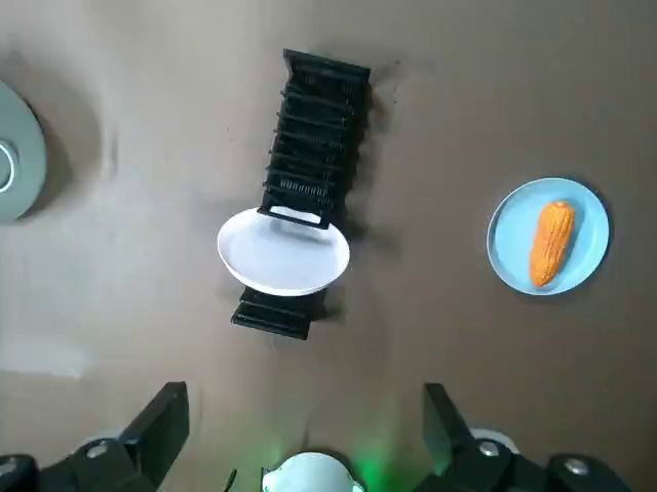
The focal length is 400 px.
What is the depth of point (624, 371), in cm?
66.5
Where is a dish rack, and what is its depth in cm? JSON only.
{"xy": [322, 115], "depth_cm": 57.8}
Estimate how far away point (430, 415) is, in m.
0.125
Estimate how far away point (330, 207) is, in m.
0.599
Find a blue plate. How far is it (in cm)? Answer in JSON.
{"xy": [511, 228], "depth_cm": 62.6}
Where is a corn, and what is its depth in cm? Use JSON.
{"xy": [550, 240], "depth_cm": 59.1}
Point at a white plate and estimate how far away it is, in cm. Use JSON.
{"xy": [283, 258], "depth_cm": 56.7}
